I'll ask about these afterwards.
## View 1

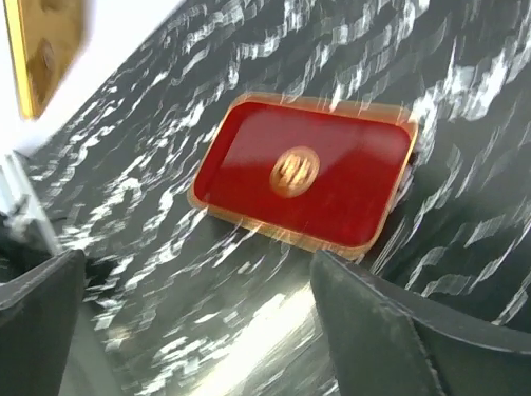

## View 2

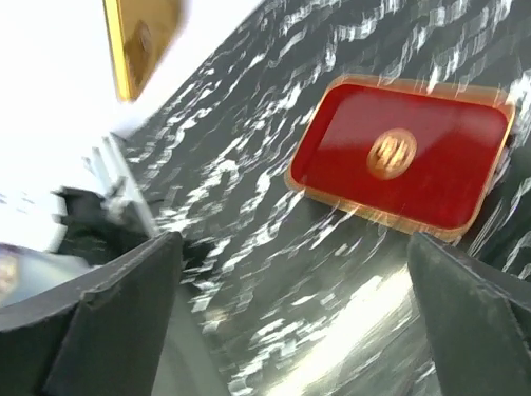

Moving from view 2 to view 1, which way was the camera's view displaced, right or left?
right

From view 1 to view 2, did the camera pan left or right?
left

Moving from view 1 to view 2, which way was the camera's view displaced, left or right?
left

